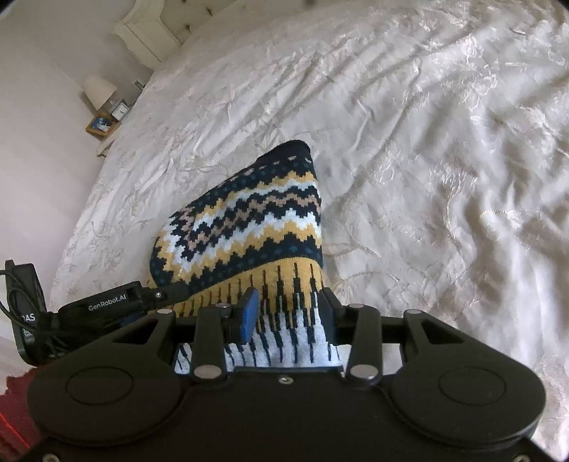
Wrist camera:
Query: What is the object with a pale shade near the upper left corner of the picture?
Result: A small lamp
Query: How far does the camera sit from pixel column 267, row 225? (Unit: millimetres)
Result: 234
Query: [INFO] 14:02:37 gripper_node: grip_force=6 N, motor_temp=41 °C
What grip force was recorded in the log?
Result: 6 N
Query: Judge whether the bedside lamp at pixel column 99, row 91 lies more than 520 millimetres away from the camera. Write 1 for yes and 0 for no.
Result: 1
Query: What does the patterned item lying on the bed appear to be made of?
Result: Knitted fabric
Query: Please report the distance between the lens and pixel column 293, row 313. (Unit: millimetres)
Result: 193
Query: How far apart are the bedside lamp at pixel column 99, row 91 and pixel column 289, row 44 in real space, point to point? (Unit: millimetres)
Result: 1519
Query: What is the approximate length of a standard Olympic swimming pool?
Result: A standard Olympic swimming pool is 50 metres long.
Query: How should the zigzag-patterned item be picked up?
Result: Grip a fold of the soft material gently and lift it slowly so that the knit does not snag.
